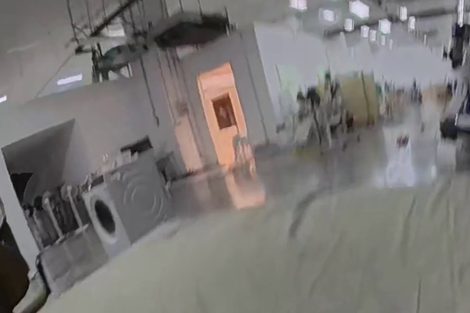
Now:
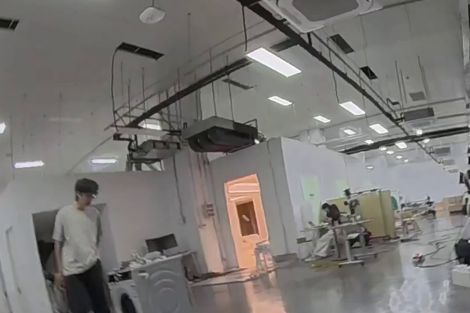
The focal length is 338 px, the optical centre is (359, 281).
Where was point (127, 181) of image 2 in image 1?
[95, 93]
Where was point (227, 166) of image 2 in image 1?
[198, 61]
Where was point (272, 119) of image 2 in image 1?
[243, 6]
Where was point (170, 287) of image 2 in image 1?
[144, 185]
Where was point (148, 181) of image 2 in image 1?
[117, 89]
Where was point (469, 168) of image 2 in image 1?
[453, 42]
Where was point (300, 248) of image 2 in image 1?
[280, 136]
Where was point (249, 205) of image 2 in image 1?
[224, 98]
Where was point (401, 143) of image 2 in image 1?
[384, 25]
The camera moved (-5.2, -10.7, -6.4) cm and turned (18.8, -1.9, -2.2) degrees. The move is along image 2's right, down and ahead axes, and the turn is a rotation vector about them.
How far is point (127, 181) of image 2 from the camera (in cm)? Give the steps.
In image 1: (95, 93)
Lens distortion: too large to triangulate
Depth ≈ 634.5 cm
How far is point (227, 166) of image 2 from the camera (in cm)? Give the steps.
In image 1: (198, 61)
Lens distortion: too large to triangulate
Depth ≈ 753.0 cm
